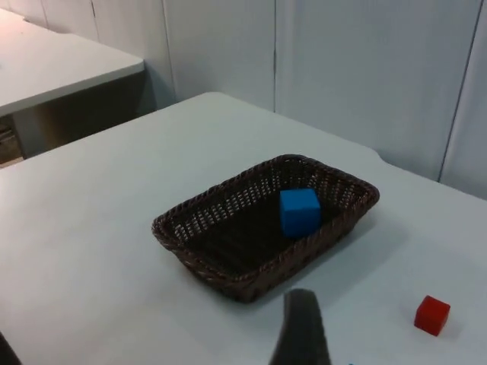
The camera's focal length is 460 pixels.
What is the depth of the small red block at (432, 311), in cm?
54.4
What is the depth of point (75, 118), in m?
1.82
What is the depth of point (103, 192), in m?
0.81
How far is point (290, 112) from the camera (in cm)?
103.7
